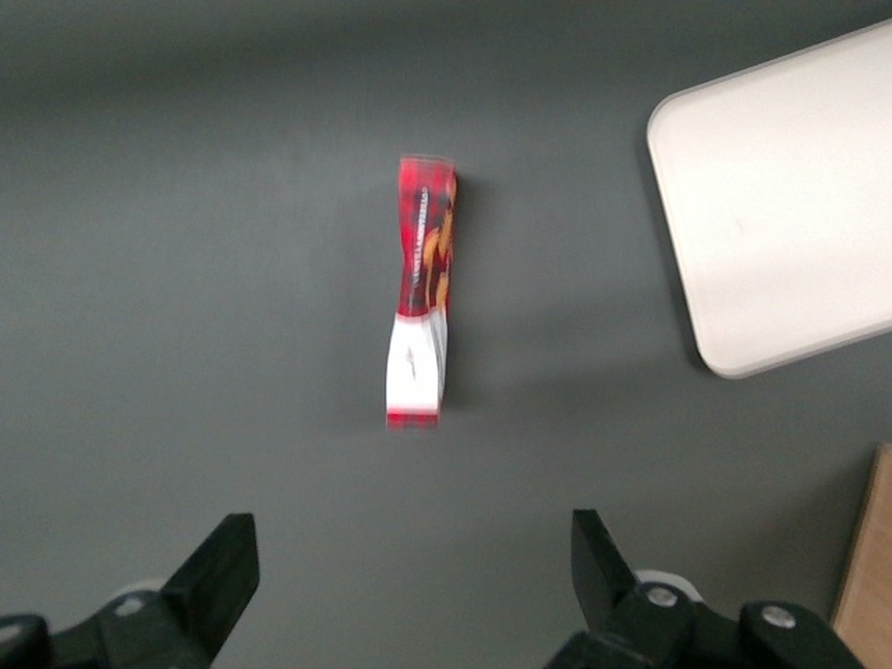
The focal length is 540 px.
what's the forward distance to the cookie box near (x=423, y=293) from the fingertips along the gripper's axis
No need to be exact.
around 11 in
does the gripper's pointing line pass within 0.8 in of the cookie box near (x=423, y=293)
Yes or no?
no
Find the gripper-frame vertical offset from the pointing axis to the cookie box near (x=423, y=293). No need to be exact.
up by 2 in
